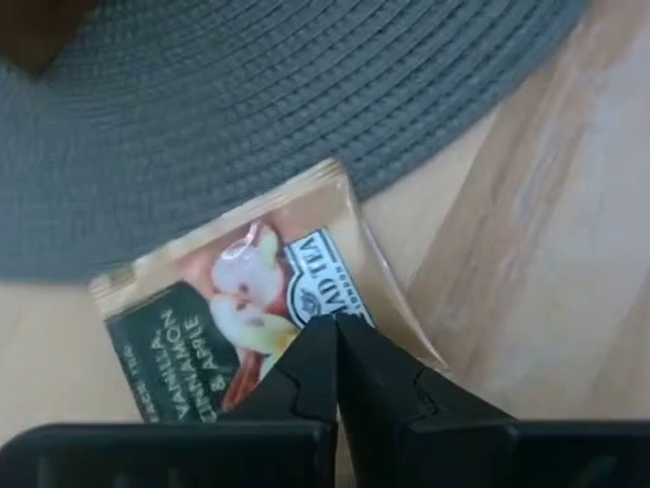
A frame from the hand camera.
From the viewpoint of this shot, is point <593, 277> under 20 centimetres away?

Yes.

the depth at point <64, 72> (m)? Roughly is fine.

0.14 metres.

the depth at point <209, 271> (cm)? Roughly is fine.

12 centimetres.

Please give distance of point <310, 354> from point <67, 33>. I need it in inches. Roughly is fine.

5 inches.

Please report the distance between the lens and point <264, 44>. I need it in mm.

130 millimetres.

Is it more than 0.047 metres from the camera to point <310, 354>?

Yes.

